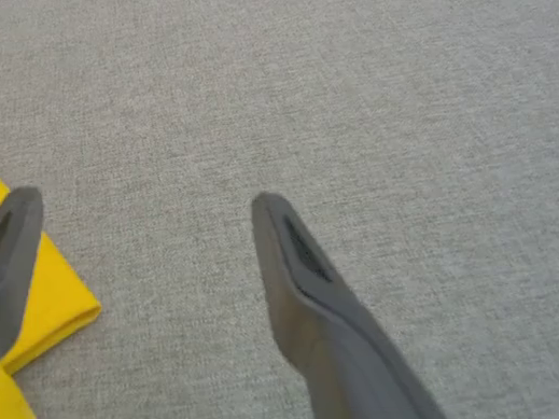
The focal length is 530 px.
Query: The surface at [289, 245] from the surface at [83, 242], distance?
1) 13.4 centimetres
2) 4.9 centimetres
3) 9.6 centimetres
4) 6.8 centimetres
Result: 3) 9.6 centimetres
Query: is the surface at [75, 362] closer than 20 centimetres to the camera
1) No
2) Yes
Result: 2) Yes
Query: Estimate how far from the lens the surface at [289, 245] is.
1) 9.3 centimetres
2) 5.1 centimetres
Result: 1) 9.3 centimetres
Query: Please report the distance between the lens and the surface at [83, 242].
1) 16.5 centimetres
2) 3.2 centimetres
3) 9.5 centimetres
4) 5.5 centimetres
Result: 1) 16.5 centimetres
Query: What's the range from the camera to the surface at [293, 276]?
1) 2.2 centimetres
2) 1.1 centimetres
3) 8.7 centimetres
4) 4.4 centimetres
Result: 3) 8.7 centimetres
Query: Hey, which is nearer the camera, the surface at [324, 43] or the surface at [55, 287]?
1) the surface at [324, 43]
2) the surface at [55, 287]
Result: 2) the surface at [55, 287]
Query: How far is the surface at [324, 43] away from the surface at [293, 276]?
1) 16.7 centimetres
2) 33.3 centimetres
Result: 1) 16.7 centimetres
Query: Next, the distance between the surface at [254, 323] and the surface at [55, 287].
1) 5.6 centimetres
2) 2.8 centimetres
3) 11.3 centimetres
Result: 1) 5.6 centimetres
